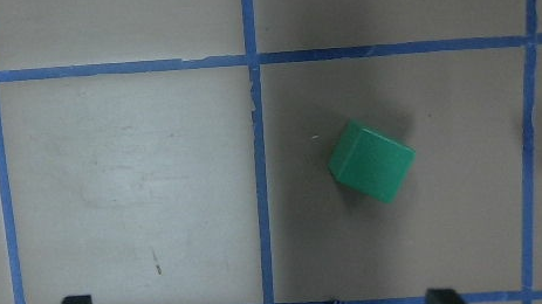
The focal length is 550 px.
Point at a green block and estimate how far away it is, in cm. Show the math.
Position in the image: (369, 160)
Edges: (337, 146), (402, 178)
Span in the image = √((402 − 337)² + (178 − 146)²) = 72 px
Physical span ≈ 6.0 cm
Distance from the camera = focal length × physical span / span in the image = 550 × 6.0 / 72 = 45.8 cm
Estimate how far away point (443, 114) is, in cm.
49.6
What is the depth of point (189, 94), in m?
0.499
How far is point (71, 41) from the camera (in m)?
0.492
